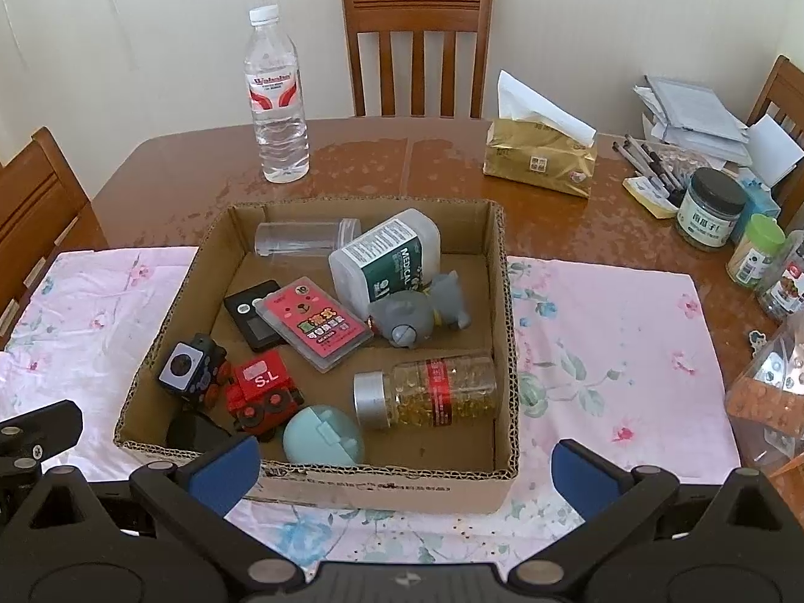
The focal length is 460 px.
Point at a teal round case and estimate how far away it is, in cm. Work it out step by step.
Location: (322, 435)
Endpoints: (283, 433), (360, 437)
Span in pixels = √((360 − 283)² + (437 − 433)²) = 77 px
Real span ≈ 5.2 cm
Depth = focal length × real span ÷ span in pixels = 460 × 5.2 ÷ 77 = 31.1 cm
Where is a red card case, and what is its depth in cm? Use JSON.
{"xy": [313, 322], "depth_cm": 35.0}
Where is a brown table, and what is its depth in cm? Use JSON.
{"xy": [179, 167], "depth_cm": 57.3}
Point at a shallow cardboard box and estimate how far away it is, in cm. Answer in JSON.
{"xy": [502, 295], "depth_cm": 31.9}
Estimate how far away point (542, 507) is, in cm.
29.1
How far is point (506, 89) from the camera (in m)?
0.455
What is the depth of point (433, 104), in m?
1.147
